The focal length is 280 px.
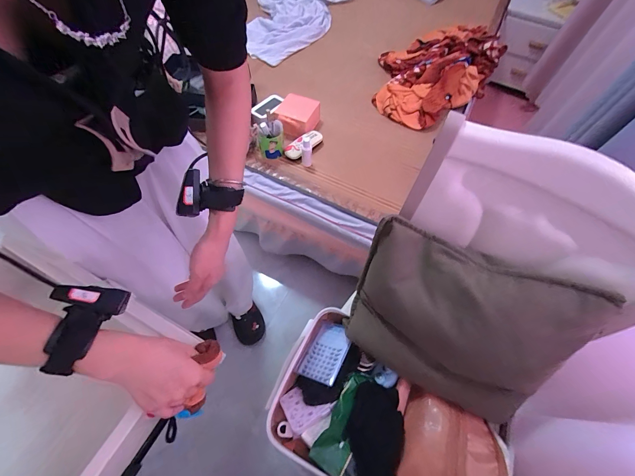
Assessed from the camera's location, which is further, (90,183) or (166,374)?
(90,183)

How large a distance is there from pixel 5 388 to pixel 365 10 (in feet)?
7.246

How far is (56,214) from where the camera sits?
0.422 metres

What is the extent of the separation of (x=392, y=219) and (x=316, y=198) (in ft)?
1.391

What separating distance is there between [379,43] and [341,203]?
1.257 m

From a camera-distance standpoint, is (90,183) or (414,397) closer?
(90,183)

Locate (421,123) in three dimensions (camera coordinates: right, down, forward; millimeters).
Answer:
(394, -432, 1077)

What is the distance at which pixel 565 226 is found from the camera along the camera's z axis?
425 millimetres

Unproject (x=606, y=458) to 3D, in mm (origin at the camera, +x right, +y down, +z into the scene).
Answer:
(434, 331, 428)

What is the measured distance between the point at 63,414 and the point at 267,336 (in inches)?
27.40

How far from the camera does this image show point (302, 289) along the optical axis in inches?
47.17

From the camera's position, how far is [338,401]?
23.19 inches

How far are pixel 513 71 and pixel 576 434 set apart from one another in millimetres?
2129

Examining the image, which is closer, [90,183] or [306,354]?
[90,183]

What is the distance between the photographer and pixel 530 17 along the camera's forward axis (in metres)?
1.791

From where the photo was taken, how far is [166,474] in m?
0.875

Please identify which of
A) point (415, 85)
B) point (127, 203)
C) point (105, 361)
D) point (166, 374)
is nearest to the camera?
point (105, 361)

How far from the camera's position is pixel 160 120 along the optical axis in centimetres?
45.6

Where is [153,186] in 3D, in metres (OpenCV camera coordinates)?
(-0.310, -0.097, 0.538)

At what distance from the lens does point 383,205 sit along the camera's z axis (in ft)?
2.882

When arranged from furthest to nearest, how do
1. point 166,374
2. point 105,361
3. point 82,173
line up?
point 82,173 → point 166,374 → point 105,361

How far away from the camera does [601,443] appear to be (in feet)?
1.437

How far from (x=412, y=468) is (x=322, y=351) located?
0.278 m
